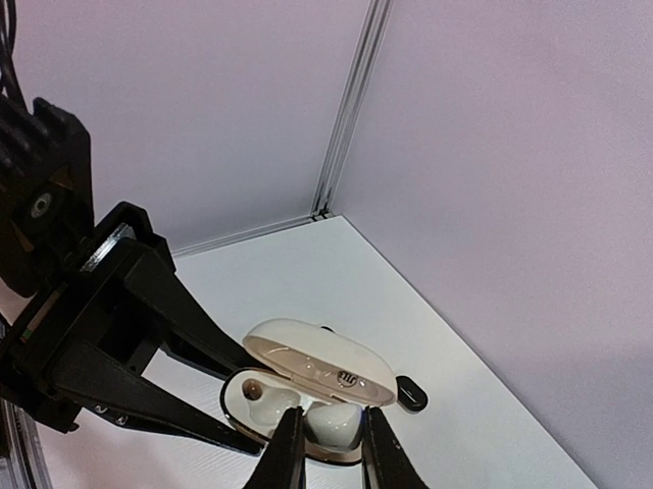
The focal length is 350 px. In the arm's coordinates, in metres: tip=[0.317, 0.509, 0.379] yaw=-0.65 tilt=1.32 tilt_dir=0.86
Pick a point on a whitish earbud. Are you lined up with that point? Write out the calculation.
Whitish earbud: at (334, 427)
Spot straight below the gripper: (332, 422)
Gap right in the image ≈ -0.001 m
Gap up in the image ≈ -0.003 m
Image right, in the arm's axes = (cos(yaw), sin(yaw)) = (cos(-0.65), sin(-0.65)) = (0.796, -0.605)
Image up, in the arm's axes = (-sin(yaw), cos(yaw)) = (0.605, 0.796)
Move = gap right · image right + gap up · image up = -0.001 · (0.796, -0.605) + (-0.003) · (0.605, 0.796) = (-0.003, -0.002) m
New position = tip + move = (0.317, 0.509) + (-0.003, -0.002) = (0.314, 0.507) m
Distance to move = √((-0.003)² + (-0.002)²) = 0.004 m
Lined up (within 0.02 m)? 0.004 < 0.02, so yes
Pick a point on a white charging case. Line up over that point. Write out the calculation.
White charging case: at (316, 362)
Spot straight below the gripper: (332, 422)
Gap right in the image ≈ -0.005 m
Gap up in the image ≈ 0.021 m
Image right, in the arm's axes = (cos(yaw), sin(yaw)) = (cos(-0.65), sin(-0.65)) = (0.796, -0.605)
Image up, in the arm's axes = (-sin(yaw), cos(yaw)) = (0.605, 0.796)
Move = gap right · image right + gap up · image up = -0.005 · (0.796, -0.605) + 0.021 · (0.605, 0.796) = (0.009, 0.020) m
New position = tip + move = (0.317, 0.509) + (0.009, 0.020) = (0.326, 0.529) m
Distance to move = √(0.009² + 0.020²) = 0.022 m
Lined up before the move (within 0.02 m)? 0.022 ≥ 0.02, so no
